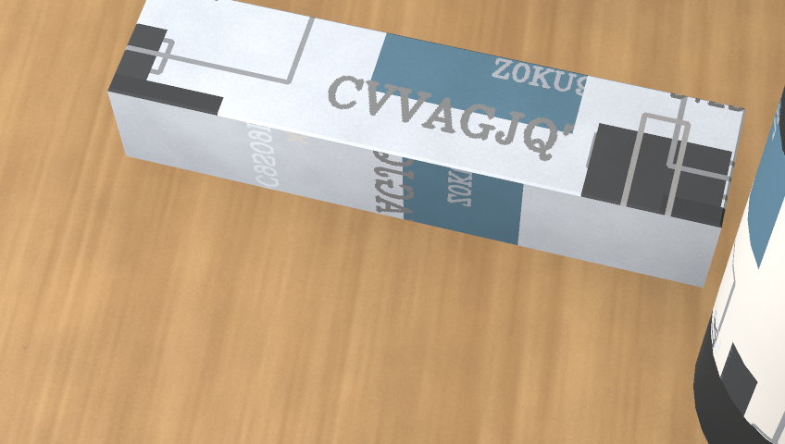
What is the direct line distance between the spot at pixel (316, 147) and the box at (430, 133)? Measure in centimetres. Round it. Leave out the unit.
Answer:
4
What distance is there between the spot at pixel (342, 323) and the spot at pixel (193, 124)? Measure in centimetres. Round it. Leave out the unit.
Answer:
8
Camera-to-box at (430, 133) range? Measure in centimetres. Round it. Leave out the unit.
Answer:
55
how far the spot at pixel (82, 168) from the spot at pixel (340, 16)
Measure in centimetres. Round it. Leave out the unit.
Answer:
11
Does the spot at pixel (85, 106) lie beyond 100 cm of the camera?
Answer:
Nope
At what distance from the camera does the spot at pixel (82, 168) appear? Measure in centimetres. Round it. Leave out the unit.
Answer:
60
